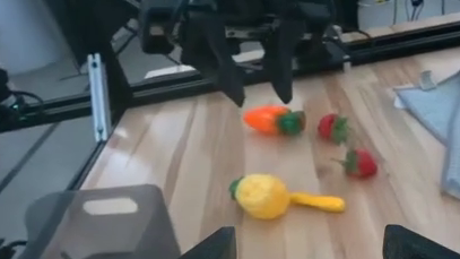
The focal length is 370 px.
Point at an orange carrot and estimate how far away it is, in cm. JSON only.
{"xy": [270, 119], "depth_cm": 50.3}
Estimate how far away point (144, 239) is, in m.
0.374
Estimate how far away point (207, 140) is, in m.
0.541
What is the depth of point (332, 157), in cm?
45.5
